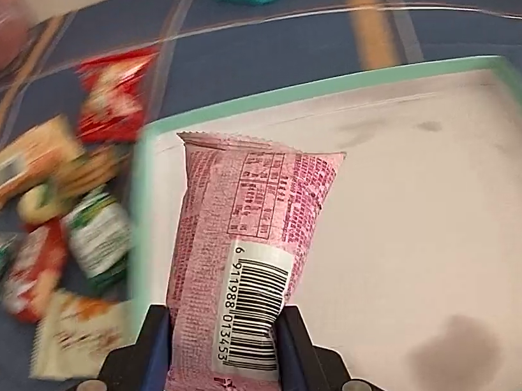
Question: Between the barcode located at <255, 285> and the red snack packet located at <113, 78>, which has the smaller pixel column number, counting from the image's left edge: the barcode located at <255, 285> or the red snack packet located at <113, 78>?
Answer: The red snack packet

Question: With the photo rotated by one half turn, is the red snack packet located at <113, 78> to the left or right of the pink snack packet located at <255, 196>?
Answer: Right

Question: First claim: the pink snack packet located at <255, 196> is nearer the camera than the red snack packet located at <113, 78>. Second claim: the red snack packet located at <113, 78> is nearer the camera than the pink snack packet located at <255, 196>. Which is true, the first claim or the second claim?
Answer: The first claim

